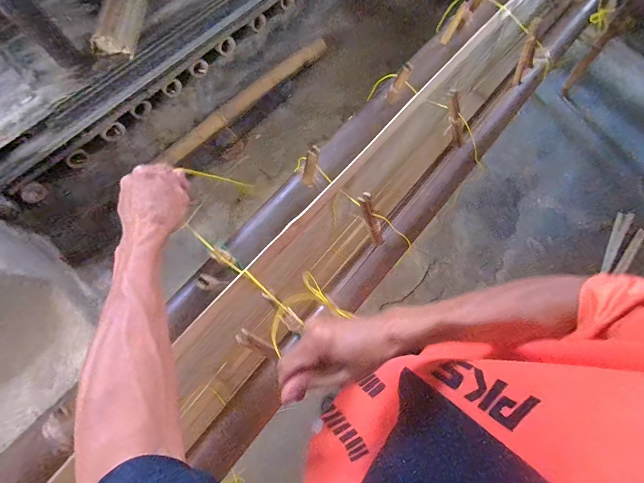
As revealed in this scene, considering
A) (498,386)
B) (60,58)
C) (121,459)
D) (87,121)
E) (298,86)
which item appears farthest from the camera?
(298,86)

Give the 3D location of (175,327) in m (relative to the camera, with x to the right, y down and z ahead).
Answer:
(-0.158, 0.093, 0.381)

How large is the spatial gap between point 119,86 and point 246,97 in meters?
0.481

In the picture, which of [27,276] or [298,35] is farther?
[298,35]

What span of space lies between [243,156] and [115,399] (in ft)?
4.126

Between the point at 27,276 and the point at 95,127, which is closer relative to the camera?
the point at 27,276

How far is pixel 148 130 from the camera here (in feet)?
4.279

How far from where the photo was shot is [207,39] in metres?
1.239

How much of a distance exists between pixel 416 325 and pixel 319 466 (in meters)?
0.220

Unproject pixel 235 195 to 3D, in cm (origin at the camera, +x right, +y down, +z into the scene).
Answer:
(-34.6, -18.5, 140.7)

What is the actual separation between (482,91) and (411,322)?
2.297 feet

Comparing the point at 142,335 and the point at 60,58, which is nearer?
the point at 142,335

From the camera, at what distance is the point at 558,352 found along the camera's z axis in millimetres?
281

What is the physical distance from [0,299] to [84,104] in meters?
0.618

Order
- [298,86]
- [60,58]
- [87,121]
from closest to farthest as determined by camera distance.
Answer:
[60,58]
[87,121]
[298,86]

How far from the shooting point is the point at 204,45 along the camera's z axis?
1247 millimetres

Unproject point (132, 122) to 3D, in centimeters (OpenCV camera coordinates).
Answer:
(-66.9, -42.2, 124.5)

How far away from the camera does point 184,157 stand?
1.333 meters

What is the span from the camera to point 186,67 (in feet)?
4.121

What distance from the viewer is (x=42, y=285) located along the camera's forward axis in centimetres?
107.1

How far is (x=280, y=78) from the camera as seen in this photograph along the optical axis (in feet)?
4.848

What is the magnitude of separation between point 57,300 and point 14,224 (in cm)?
29.9

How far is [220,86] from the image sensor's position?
54.56 inches
